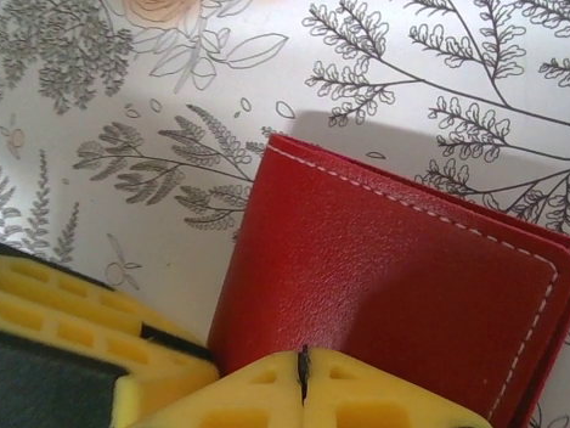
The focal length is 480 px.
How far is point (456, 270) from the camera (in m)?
0.093
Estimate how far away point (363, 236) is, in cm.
10.2
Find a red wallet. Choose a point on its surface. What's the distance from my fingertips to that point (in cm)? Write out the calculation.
Where the fingertips would meet: at (302, 375), depth ~ 9.3 cm
Red wallet: at (361, 262), depth ~ 10.2 cm
Ahead = object depth - fingertip depth = 10.2 - 9.3 = 0.9 cm
Right of the fingertips ~ 1.3 cm
Down from the fingertips ~ -2.1 cm
Total distance = sqrt(ahead**2 + right**2 + down**2) = sqrt(0.9**2 + 1.3**2 + (-2.1)**2) = 2.6 cm
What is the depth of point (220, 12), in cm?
14.3
